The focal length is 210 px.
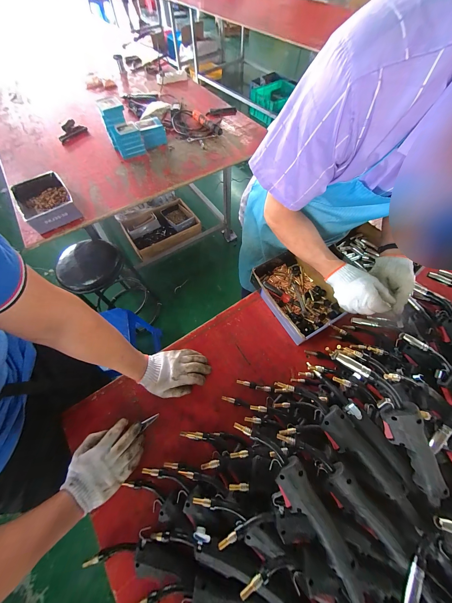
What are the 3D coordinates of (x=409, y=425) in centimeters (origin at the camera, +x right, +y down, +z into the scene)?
(28.5, 19.3, 32.5)

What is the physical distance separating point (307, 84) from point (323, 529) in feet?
2.139

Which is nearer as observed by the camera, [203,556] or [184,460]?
[203,556]

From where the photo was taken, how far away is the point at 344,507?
360mm

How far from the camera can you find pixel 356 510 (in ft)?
1.144

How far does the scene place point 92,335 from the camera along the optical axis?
0.372 metres

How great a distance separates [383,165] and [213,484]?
2.114ft

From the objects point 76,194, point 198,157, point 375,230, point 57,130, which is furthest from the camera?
point 57,130

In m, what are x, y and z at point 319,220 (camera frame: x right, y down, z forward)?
(0.236, -0.202, 0.526)

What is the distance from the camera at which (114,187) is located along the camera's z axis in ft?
3.053

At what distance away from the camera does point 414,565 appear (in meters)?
0.310

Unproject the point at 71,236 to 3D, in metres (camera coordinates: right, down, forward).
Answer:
(-0.791, -0.329, 1.069)

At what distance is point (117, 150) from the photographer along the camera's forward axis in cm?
102.3

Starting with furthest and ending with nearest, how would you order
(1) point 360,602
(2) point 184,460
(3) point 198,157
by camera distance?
(3) point 198,157 > (2) point 184,460 > (1) point 360,602

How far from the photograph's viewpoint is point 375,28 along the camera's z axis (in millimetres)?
230

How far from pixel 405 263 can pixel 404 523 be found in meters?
0.491

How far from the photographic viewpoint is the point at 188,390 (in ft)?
1.736

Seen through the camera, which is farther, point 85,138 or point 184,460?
point 85,138

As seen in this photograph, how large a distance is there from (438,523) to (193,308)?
1407 mm

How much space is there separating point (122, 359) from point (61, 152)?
1264mm

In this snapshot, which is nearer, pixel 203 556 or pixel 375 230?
pixel 203 556

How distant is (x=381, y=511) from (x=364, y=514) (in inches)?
1.19

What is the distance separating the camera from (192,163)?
1.000 meters
